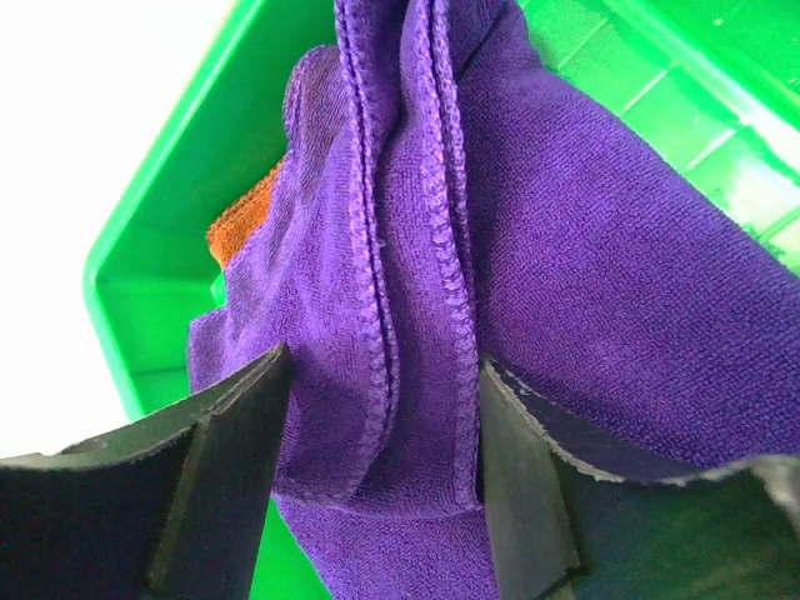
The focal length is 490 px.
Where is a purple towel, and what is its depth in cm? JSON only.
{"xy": [501, 221], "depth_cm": 13.5}
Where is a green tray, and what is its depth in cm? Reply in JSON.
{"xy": [701, 74], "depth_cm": 14.0}
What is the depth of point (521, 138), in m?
0.135
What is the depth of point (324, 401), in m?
0.141
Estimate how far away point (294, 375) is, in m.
0.149
